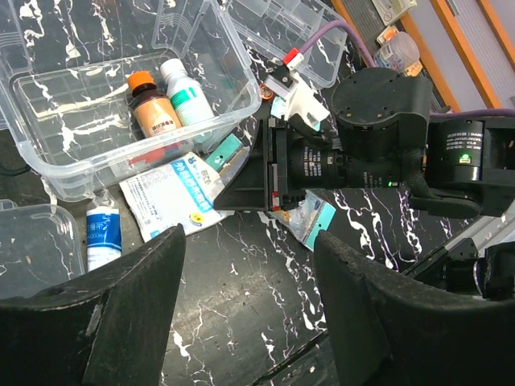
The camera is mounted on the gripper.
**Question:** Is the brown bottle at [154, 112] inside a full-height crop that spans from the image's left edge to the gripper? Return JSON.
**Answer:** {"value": "yes"}

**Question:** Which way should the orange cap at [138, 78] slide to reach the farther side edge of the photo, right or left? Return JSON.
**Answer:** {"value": "right"}

